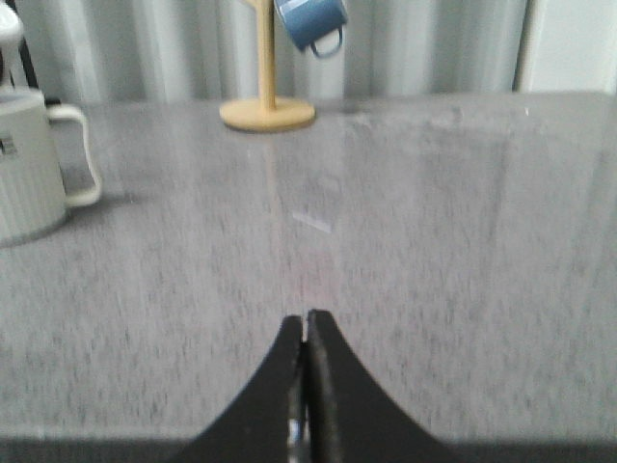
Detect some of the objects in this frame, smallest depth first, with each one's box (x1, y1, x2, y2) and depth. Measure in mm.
- white mug: [0, 88, 102, 246]; 341 mm
- wooden mug holder: [220, 0, 315, 132]; 621 mm

